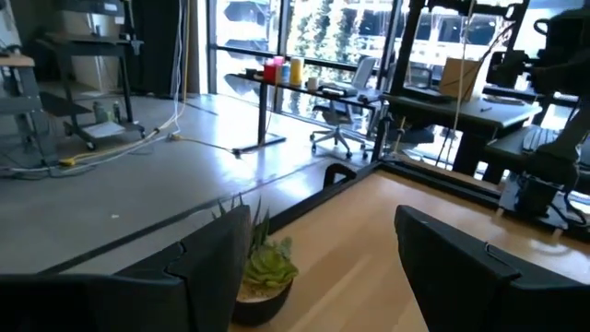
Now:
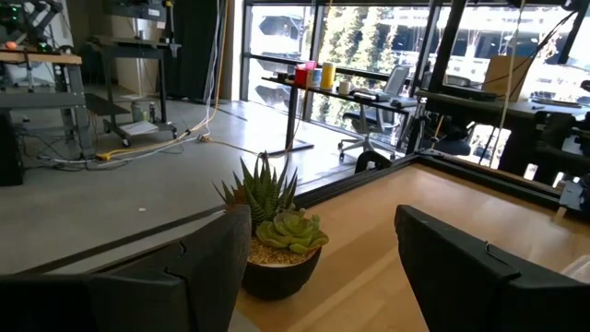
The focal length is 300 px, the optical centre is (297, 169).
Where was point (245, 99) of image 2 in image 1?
[214, 92]
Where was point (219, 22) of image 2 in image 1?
[182, 14]
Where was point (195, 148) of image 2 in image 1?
[166, 147]
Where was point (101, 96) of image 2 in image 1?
[58, 95]
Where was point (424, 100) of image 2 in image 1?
[387, 102]
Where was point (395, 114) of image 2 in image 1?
[362, 108]
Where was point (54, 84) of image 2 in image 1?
[4, 87]
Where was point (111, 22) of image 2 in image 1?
[62, 18]
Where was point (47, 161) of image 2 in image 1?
[5, 171]
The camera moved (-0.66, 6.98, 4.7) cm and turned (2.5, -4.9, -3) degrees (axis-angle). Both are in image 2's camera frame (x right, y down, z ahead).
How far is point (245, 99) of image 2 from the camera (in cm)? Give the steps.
Match in image 1: (214, 92)
Lens distortion: small
With the camera's turn undone = (214, 92) rotated by (-2.5, 4.9, 3) degrees = (245, 104)
Parallax in y = 104 - 99 = 5 px, too small to triangulate
Depth by eye ≈ 503.7 cm
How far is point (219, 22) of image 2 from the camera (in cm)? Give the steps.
Match in image 1: (182, 14)
Lens distortion: small
With the camera's turn undone = (182, 14) rotated by (-2.5, 4.9, 3) degrees = (220, 29)
Parallax in y = 29 - 22 = 7 px, too small to triangulate
Depth by eye ≈ 386.9 cm
